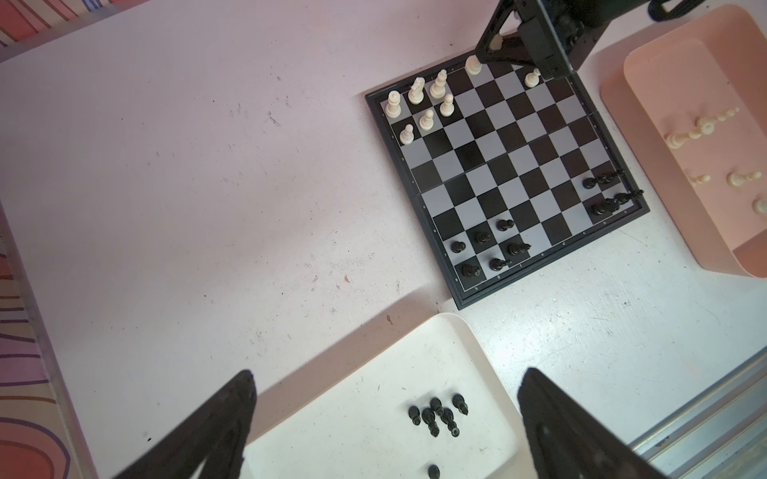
| the chessboard at pixel (504, 160) offset from gripper (L/R) | 5.5 inches to the right |
| the white tray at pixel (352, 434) left/right of gripper | left |
| axial distance tip to the chessboard at pixel (504, 160) | 9.8 inches |
| the white tray camera range | 11.1 inches |
